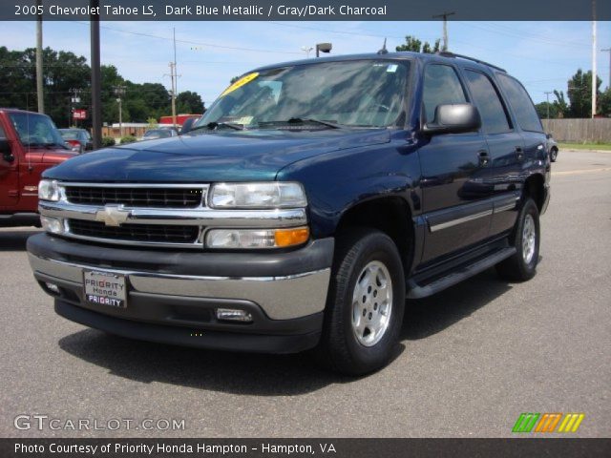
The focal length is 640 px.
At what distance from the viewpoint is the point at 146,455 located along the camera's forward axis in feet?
9.53

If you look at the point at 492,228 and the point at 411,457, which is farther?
the point at 492,228

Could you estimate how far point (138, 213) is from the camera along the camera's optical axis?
134 inches

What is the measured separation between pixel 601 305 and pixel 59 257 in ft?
14.2

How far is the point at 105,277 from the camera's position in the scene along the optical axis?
3.49m

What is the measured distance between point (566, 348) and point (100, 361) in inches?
122

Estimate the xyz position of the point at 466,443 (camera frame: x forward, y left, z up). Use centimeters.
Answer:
(302, -76, -101)

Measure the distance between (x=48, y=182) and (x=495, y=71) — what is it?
434 cm

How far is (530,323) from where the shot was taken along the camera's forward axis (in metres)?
4.93

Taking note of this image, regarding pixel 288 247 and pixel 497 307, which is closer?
pixel 288 247

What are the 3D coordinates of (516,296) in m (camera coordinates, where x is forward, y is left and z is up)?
(5.85, -1.93, -0.61)

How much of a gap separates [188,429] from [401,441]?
1.03m

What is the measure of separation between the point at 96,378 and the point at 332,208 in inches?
68.8

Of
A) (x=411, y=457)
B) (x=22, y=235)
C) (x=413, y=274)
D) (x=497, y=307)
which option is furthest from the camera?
(x=22, y=235)

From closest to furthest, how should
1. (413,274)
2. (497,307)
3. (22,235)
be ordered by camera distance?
(413,274) → (497,307) → (22,235)

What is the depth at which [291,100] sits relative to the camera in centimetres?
473

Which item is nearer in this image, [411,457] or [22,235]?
[411,457]

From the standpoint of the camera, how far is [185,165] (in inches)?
134

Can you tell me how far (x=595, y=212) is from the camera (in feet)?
39.2

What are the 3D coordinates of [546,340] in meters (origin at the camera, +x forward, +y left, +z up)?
(4.53, -1.70, -0.78)

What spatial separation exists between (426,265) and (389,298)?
2.28 ft

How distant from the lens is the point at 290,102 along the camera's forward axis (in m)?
4.72

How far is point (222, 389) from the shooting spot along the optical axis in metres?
3.62
